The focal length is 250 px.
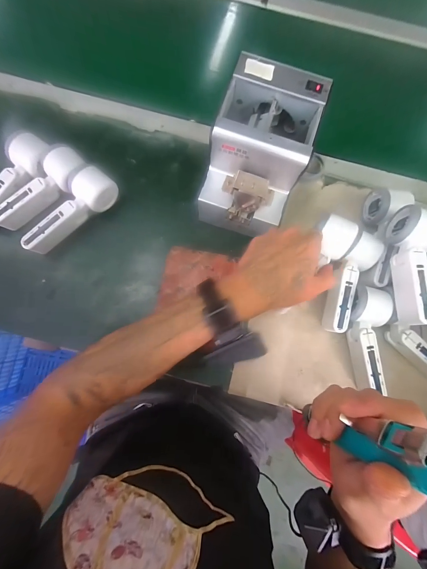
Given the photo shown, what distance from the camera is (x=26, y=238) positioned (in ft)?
1.17

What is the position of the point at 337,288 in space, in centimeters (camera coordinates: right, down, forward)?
(18.7, 0.7, 37.5)

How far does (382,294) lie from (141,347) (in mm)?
352

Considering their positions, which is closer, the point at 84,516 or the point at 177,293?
the point at 84,516

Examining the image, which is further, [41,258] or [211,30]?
[211,30]

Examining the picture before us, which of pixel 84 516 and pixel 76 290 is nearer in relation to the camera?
pixel 84 516

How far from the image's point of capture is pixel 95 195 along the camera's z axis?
1.228 feet

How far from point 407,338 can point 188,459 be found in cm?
36.9

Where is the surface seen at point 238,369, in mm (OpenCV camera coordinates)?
(38, 134, 387)

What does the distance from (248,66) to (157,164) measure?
205 millimetres

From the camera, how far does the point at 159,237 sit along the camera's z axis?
42.2 cm

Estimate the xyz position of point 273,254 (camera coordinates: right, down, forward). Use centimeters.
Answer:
(6.9, -3.5, 28.4)

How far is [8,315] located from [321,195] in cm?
53.2

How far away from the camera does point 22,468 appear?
19.6 centimetres

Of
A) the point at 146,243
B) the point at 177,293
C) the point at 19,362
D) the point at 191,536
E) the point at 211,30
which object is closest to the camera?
the point at 191,536

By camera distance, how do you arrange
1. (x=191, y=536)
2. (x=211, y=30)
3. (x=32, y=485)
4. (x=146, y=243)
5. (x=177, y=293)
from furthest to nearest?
(x=211, y=30)
(x=146, y=243)
(x=177, y=293)
(x=191, y=536)
(x=32, y=485)

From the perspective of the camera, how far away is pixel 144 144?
0.43 m

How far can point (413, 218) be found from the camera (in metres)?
0.34

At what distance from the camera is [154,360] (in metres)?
0.27

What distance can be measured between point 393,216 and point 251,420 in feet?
1.44

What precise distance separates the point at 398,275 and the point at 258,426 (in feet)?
1.21

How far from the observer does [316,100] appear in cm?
30.5

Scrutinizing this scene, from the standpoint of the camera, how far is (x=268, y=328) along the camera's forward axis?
15.47 inches
